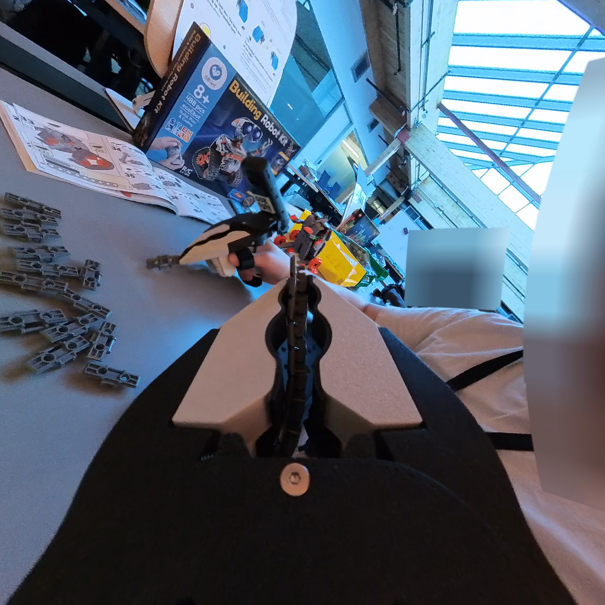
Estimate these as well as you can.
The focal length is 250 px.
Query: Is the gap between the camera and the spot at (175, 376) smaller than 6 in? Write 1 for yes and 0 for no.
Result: 1
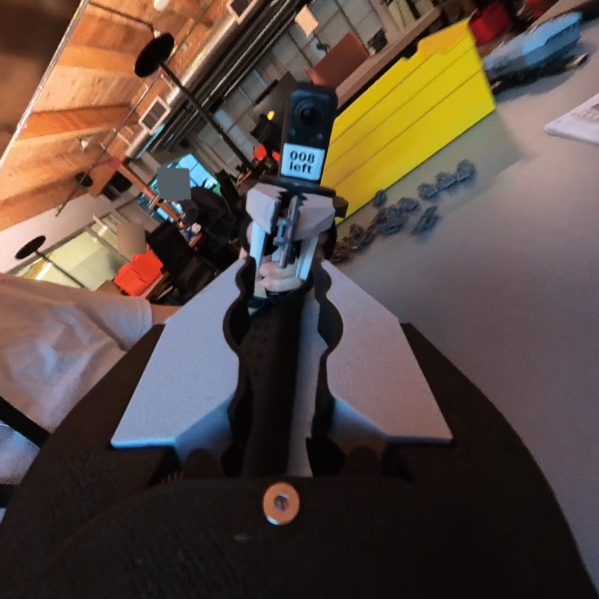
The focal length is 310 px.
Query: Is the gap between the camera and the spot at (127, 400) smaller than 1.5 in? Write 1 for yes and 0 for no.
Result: 0
